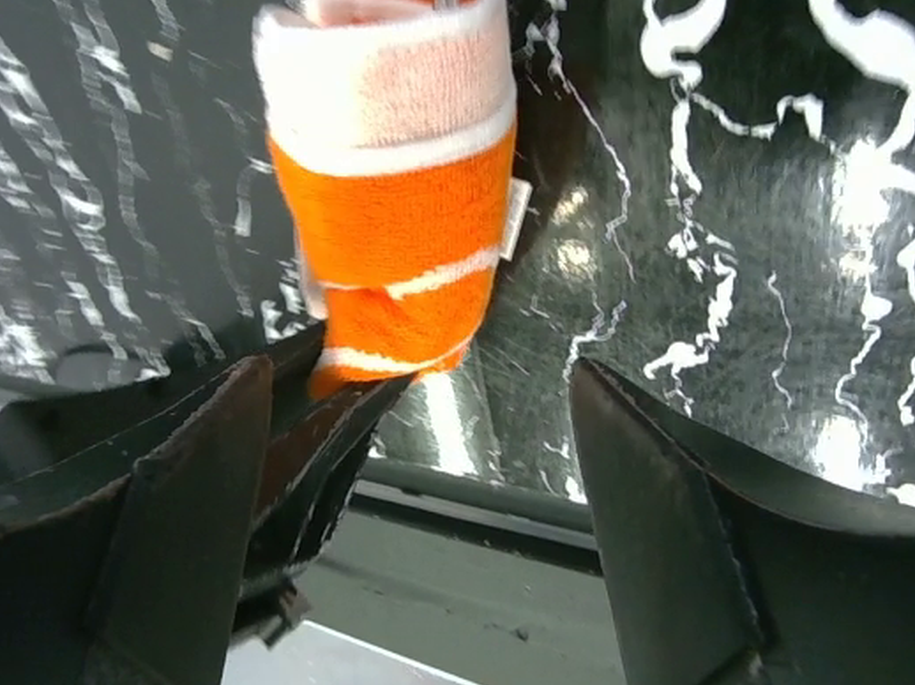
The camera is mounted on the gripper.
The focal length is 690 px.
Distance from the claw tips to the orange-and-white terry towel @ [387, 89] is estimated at 0.066m.
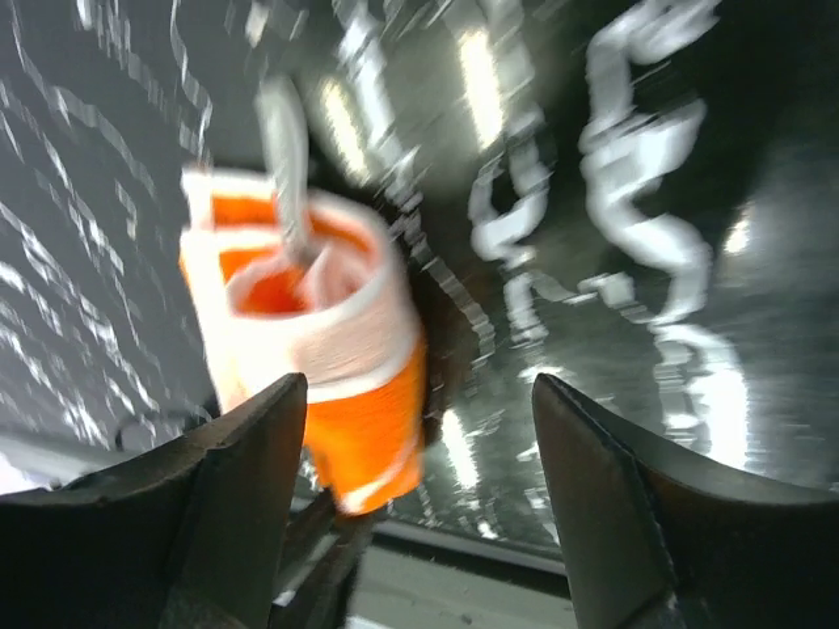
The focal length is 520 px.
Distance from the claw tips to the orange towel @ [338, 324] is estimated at 0.031m.
